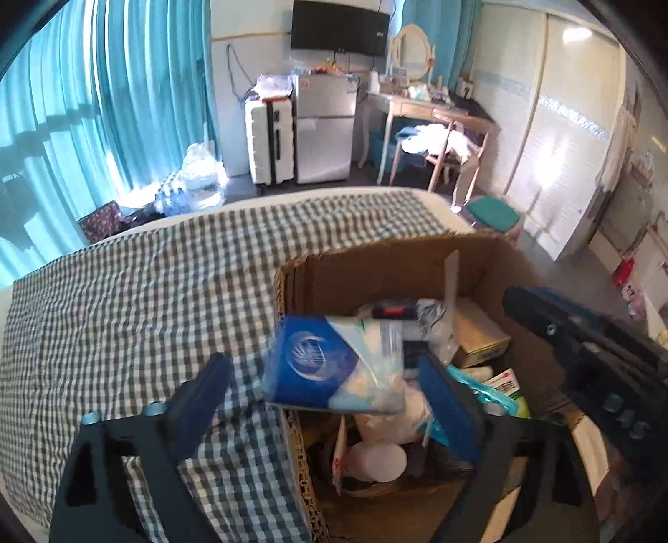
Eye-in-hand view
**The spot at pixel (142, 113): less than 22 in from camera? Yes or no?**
No.

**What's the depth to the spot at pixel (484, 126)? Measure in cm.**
That's 105.3 cm.

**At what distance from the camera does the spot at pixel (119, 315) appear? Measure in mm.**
Approximately 309 mm.

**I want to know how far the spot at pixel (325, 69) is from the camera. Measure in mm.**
About 1250 mm.

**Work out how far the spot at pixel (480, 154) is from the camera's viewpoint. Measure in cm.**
It's 125.8 cm away.

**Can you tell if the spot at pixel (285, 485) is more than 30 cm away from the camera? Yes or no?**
No.

